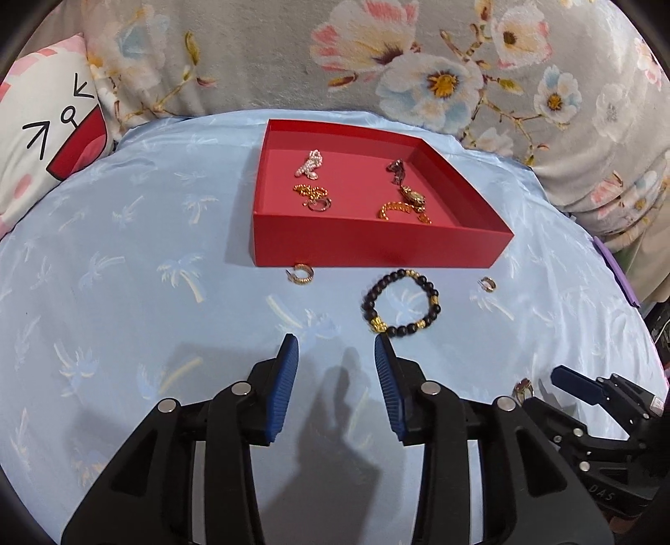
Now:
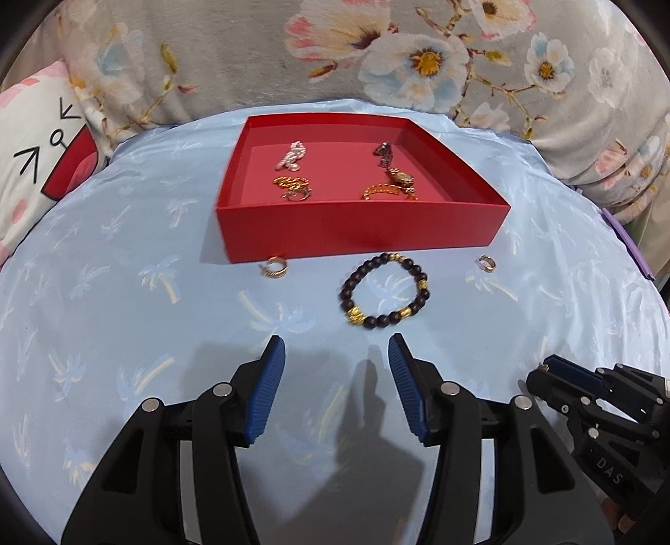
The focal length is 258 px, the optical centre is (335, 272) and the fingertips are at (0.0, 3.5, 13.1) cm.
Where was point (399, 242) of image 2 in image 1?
[414, 259]
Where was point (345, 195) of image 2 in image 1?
[363, 210]
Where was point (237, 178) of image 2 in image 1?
[262, 181]
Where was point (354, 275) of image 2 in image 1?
[375, 287]
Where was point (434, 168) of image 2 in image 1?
[443, 190]
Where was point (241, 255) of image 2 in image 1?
[268, 259]
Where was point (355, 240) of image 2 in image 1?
[375, 254]
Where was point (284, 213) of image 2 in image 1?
[311, 224]
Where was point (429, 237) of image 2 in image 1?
[440, 257]
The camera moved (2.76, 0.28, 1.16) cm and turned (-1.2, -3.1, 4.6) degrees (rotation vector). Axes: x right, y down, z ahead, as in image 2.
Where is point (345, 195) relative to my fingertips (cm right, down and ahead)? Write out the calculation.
Same point in image 1: (363, 210)
Lens distortion: small
Corrected for the turn = (363, 210) rotated by (1.2, 3.1, -4.6) degrees = (372, 201)
Shift in x = 372 - 345 = 27 px
Pixels from centre = 372 - 335 = 37 px
Depth = (focal length · move right - pixels from centre · move ahead) / shift = (258 · 2.76 - 37 · 1.16) / 27 = (712.08 - 42.92) / 27 = 669.16 / 27 = 24.8 cm
Right of the camera ≈ 1.0 cm
Down from the camera ≈ -7.6 cm
Offset = (right, down, depth) - fingertips = (1.0, -7.6, 24.8) - (0.0, 3.5, 13.1) = (1.0, -11.1, 11.7) cm
Between the fingers? no
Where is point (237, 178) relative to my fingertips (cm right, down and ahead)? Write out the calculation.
Same point in image 1: (262, 181)
Lens distortion: too large to triangulate
Depth ≈ 21.8 cm
Right of the camera ≈ -9.2 cm
Down from the camera ≈ -8.8 cm
Offset = (right, down, depth) - fingertips = (-9.2, -8.8, 21.8) - (0.0, 3.5, 13.1) = (-9.2, -12.3, 8.7) cm
Between the fingers? no
